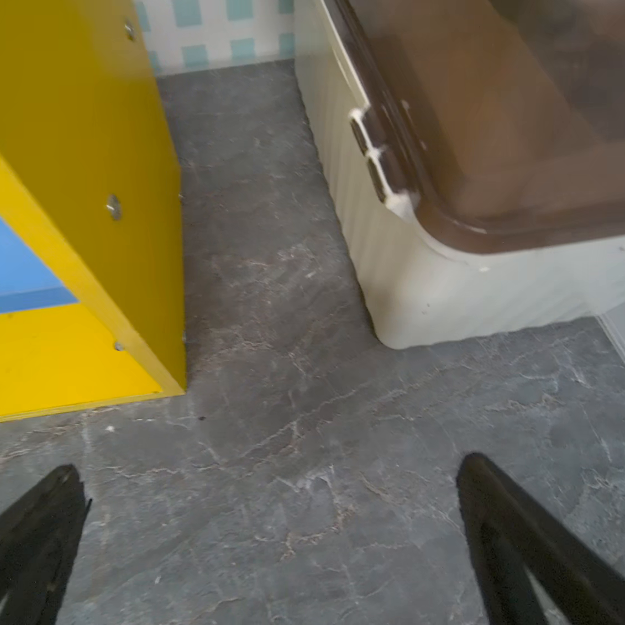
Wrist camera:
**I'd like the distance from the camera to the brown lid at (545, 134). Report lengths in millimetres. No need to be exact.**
112 mm

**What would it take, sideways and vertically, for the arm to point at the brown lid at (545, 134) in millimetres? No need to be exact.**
85 mm to the right / 75 mm up

